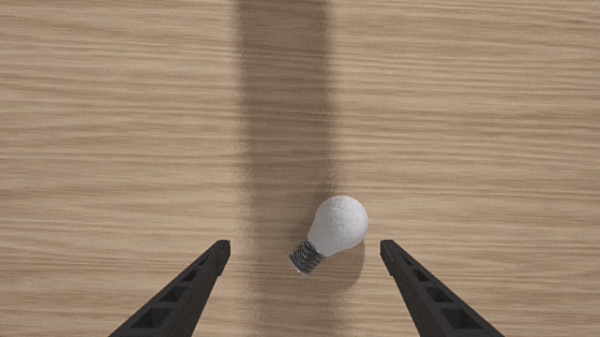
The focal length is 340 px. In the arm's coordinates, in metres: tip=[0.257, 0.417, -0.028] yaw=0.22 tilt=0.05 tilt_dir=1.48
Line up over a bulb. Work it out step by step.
Bulb: pixel (330, 232)
Spot straight below the gripper: (303, 212)
Error right in the picture ≈ 0.014 m
Error up in the picture ≈ -0.003 m
Picture right, in the arm's axes = (cos(yaw), sin(yaw)) = (cos(0.22), sin(0.22)) = (0.976, 0.218)
Picture up, in the arm's axes = (-sin(yaw), cos(yaw)) = (-0.218, 0.976)
Move = error right × picture right + error up × picture up = 0.014 × (0.976, 0.218) + (-0.003) × (-0.218, 0.976) = (0.014, 0.000) m
Goal = tip + move = (0.257, 0.417) + (0.014, 0.000) = (0.271, 0.417) m
Distance to move = √(0.014² + 0.000²) = 0.014 m
Already lined up (within 0.02 m)? 0.014 < 0.02, so yes
